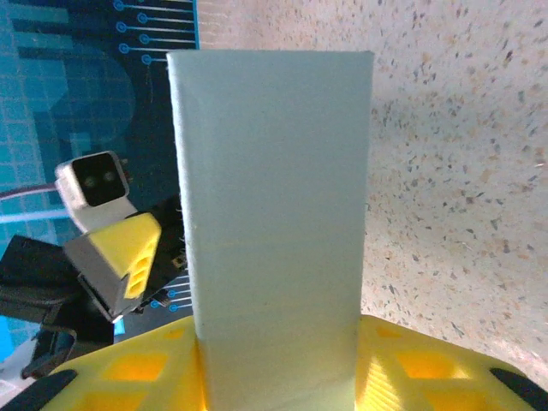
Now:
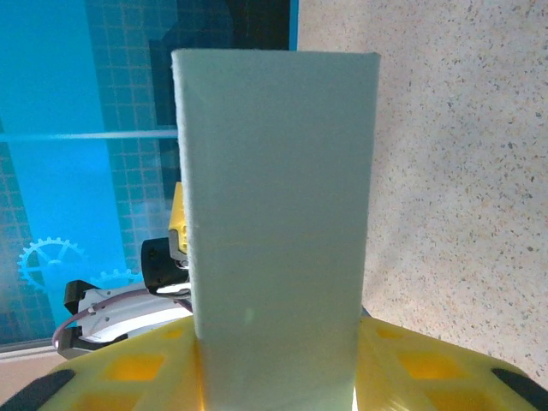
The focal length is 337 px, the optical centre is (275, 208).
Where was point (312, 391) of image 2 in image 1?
moved
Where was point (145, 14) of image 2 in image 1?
[27, 84]
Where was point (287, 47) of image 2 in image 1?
hidden
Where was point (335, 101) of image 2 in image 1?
moved
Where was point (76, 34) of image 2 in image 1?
out of view
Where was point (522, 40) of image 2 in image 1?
[385, 154]
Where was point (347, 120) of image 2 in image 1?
moved
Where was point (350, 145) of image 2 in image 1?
moved
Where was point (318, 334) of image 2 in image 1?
moved
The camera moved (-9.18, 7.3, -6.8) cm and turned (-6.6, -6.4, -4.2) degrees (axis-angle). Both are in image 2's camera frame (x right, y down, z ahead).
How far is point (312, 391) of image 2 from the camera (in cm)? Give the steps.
In image 1: it moved, so can't triangulate
Estimated depth: about 8.6 cm
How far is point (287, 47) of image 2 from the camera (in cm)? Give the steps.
In image 1: hidden, so can't triangulate
Estimated depth: about 76.1 cm
